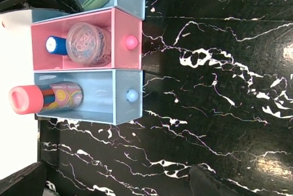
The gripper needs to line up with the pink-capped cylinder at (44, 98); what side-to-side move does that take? 11.4 centimetres left
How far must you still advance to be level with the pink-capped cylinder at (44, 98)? around 20.9 centimetres
